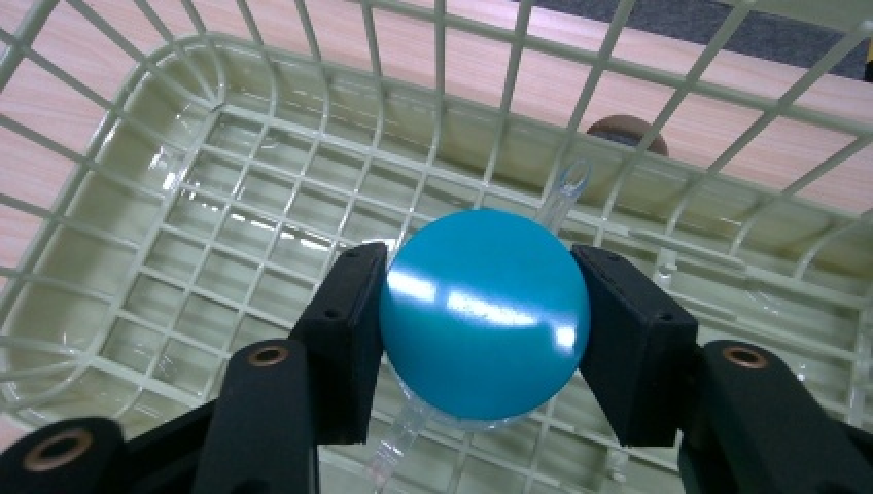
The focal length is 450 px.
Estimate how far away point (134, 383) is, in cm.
21.0
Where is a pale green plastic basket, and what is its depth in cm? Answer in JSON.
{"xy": [243, 155], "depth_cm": 23.5}
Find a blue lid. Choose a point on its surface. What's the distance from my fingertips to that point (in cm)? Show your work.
Where the fingertips would meet: at (471, 273), depth ≈ 11.2 cm
Blue lid: at (482, 311), depth ≈ 7.6 cm
Ahead = object depth − fingertip depth = 7.6 − 11.2 = -3.6 cm
Right of the fingertips ≈ -0.1 cm
Down from the fingertips ≈ 0.4 cm
Straight-line distance = √(ahead² + right² + down²) = √((-3.6)² + (-0.1)² + 0.4²) = 3.6 cm
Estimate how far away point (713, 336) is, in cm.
20.7
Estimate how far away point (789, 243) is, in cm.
20.4
